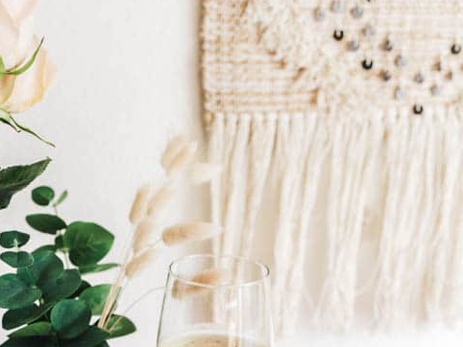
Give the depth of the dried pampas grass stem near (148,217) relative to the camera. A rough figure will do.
0.90 m from the camera.

